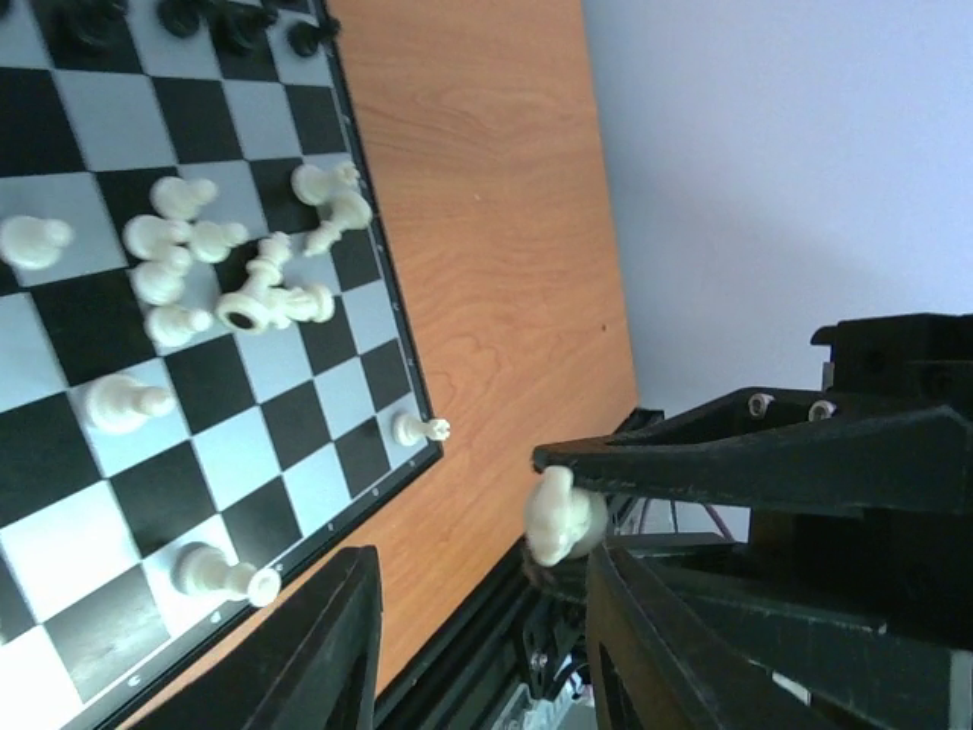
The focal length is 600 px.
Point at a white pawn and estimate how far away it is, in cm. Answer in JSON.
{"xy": [32, 242], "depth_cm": 17.7}
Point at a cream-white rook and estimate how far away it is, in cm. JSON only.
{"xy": [204, 571], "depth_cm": 20.9}
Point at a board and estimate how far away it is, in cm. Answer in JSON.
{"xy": [275, 455], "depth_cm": 25.0}
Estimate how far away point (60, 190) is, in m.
0.19
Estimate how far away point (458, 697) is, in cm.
37.5
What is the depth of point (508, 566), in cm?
43.7
